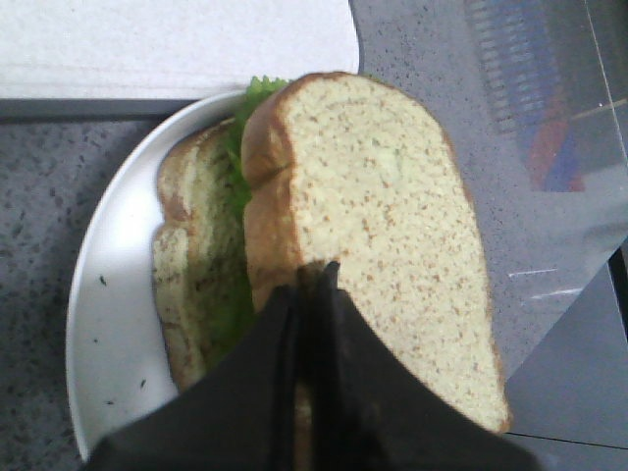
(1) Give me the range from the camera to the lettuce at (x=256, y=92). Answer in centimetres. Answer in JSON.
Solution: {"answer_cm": 18.0}
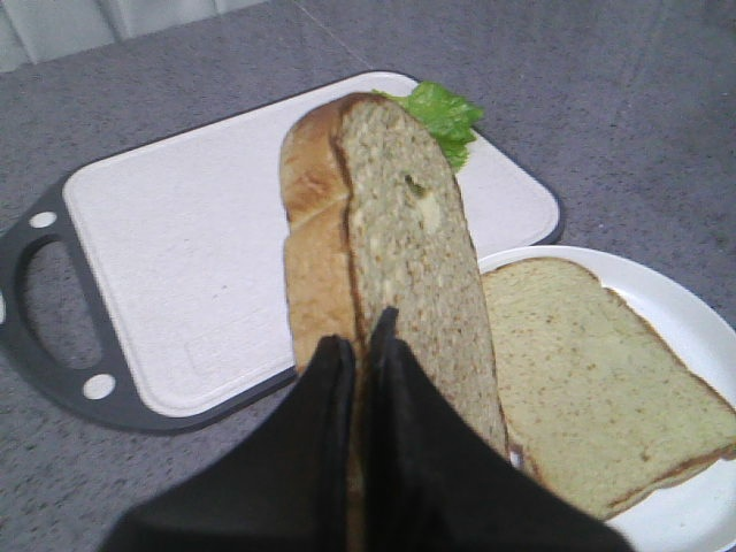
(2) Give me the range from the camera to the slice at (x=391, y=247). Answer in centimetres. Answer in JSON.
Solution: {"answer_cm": 14.4}
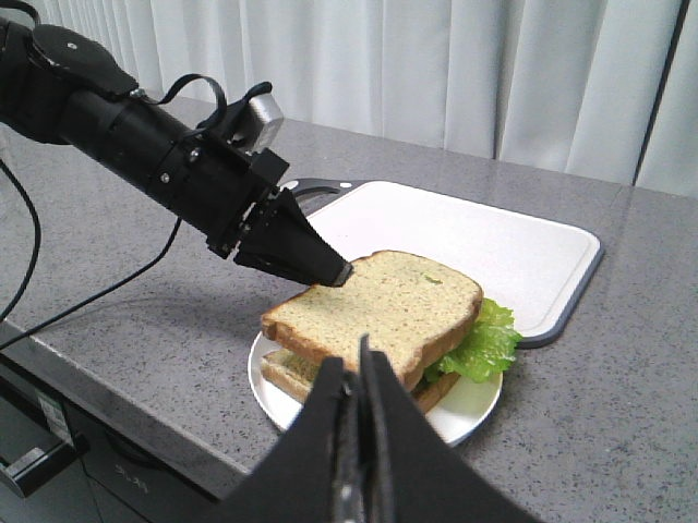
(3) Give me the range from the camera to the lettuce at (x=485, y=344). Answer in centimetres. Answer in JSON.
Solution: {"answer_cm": 37.0}
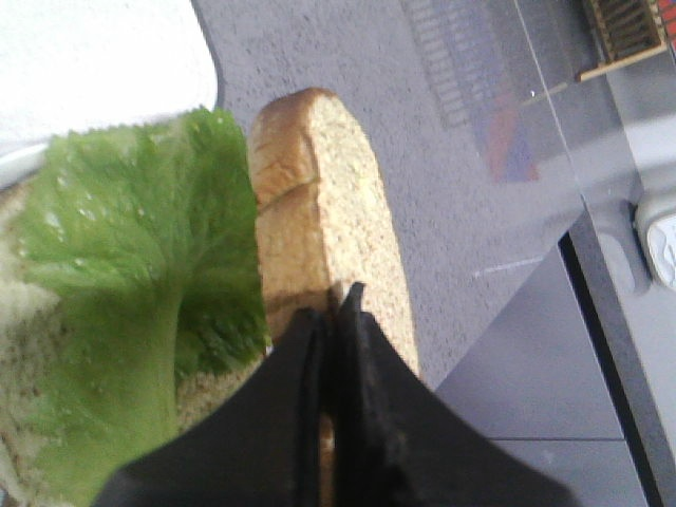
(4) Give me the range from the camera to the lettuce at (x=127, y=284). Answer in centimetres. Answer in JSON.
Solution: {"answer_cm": 17.5}
